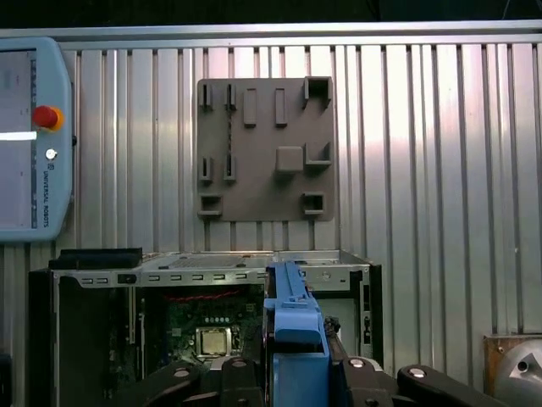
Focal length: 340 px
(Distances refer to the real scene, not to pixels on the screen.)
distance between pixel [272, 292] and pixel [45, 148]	43.5 centimetres.
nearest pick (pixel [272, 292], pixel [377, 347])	Pixel [272, 292].
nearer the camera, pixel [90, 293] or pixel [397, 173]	Pixel [90, 293].
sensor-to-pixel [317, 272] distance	34.1 centimetres.
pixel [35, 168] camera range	47.4 centimetres.
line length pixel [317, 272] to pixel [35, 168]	42.3 centimetres.
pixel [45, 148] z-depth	47.0 centimetres.
